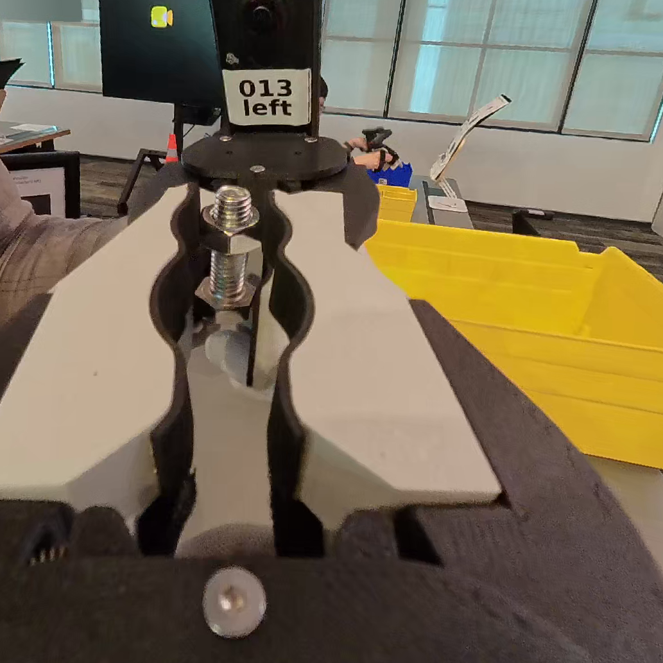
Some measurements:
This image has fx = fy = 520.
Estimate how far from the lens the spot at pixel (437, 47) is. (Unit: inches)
185.3
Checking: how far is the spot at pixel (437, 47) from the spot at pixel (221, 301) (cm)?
536.2
